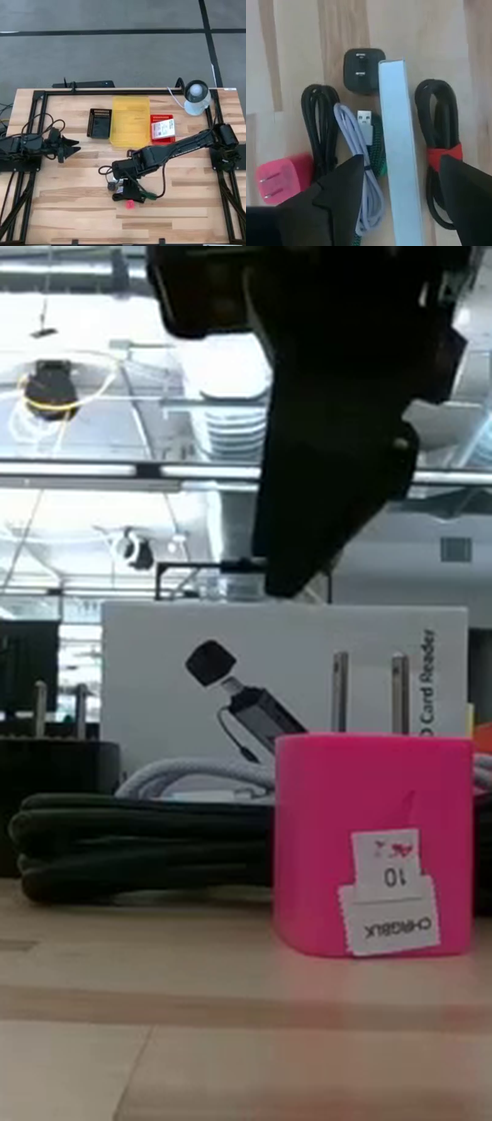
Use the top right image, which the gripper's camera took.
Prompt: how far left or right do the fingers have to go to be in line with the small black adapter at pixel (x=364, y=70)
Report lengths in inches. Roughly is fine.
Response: Should be 1 in left.

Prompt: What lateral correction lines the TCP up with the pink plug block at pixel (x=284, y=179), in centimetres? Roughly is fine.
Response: About 9 cm left, I think.

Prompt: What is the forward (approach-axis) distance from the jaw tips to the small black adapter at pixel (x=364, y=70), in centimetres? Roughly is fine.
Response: 8 cm.

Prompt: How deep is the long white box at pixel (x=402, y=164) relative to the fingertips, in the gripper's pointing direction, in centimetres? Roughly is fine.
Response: Around 1 cm forward.

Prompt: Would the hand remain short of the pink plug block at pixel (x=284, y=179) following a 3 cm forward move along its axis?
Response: Yes.

